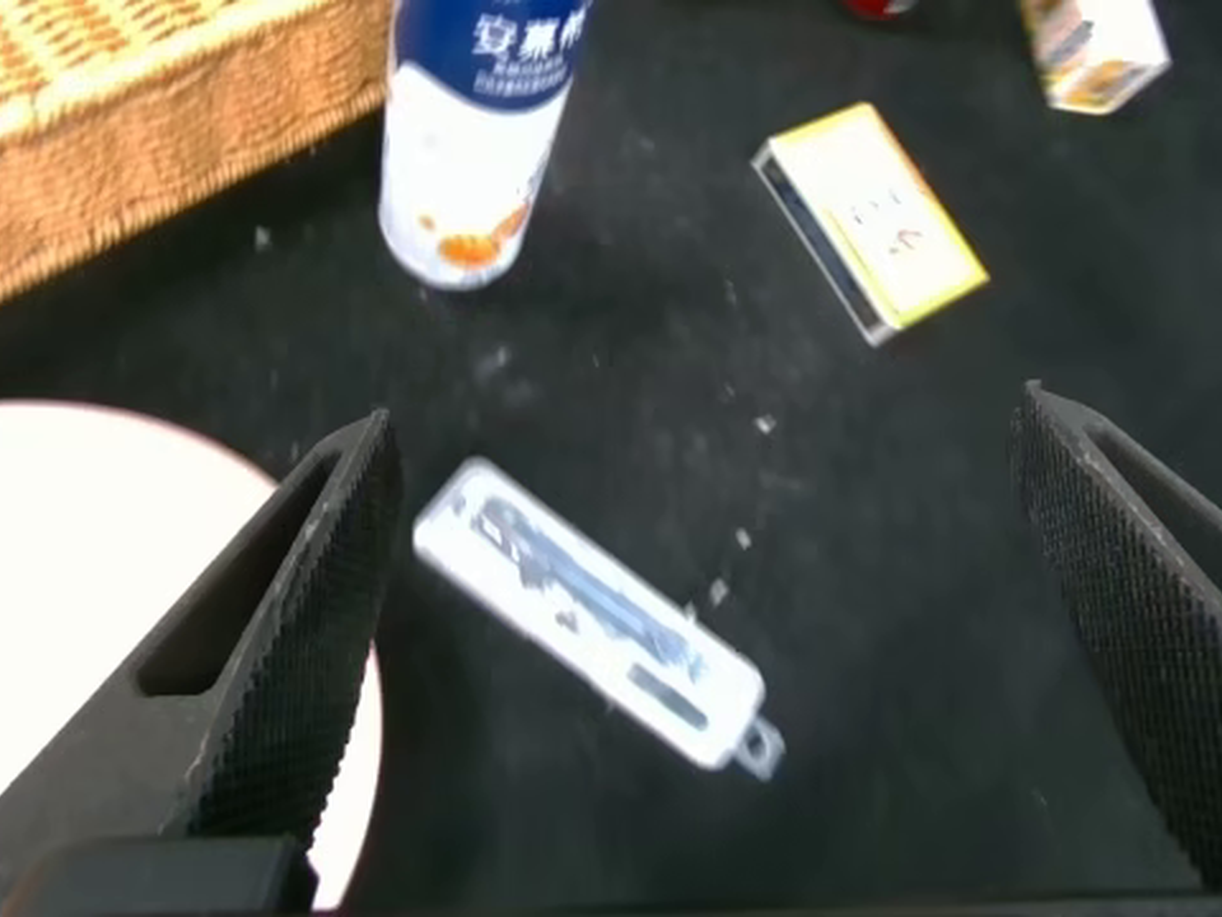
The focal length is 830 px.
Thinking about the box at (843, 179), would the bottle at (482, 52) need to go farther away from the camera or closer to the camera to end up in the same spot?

Farther.

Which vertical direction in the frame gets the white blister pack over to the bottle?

Up.

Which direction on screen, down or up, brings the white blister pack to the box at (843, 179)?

Up.

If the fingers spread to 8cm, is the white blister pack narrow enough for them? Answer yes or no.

Yes.

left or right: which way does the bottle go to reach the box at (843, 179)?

Right.

